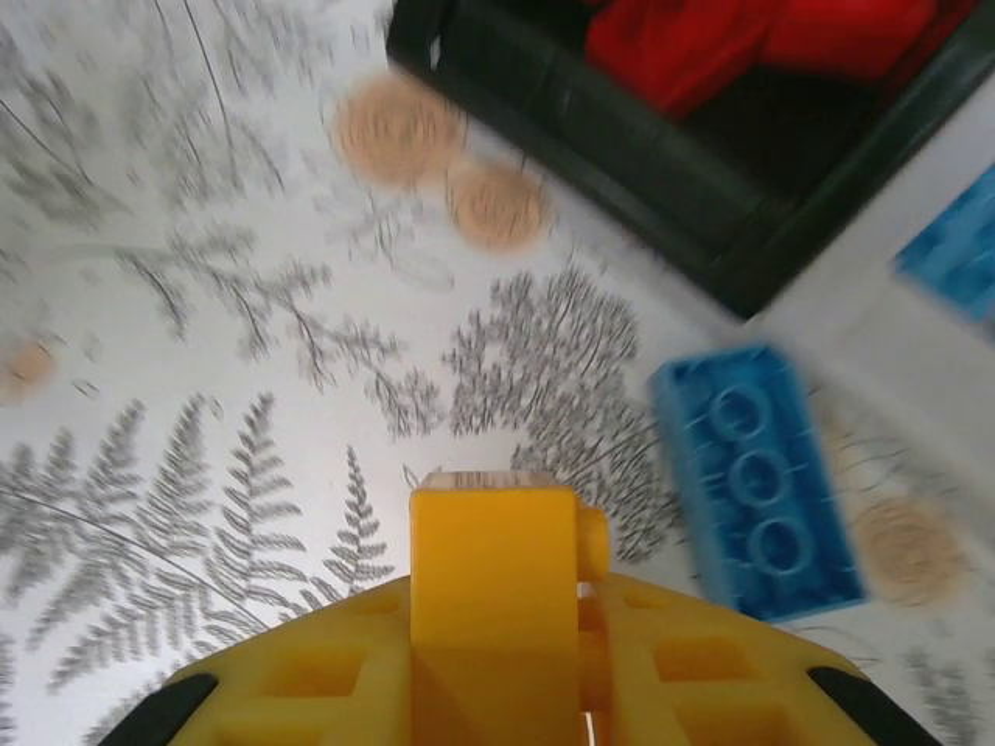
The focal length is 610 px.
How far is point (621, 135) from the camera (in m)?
0.144
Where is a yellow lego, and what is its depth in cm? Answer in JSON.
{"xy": [509, 644], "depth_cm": 7.4}
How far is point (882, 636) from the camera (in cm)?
15.5
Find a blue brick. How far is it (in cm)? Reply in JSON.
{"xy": [765, 527], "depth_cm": 14.1}
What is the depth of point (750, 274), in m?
0.139
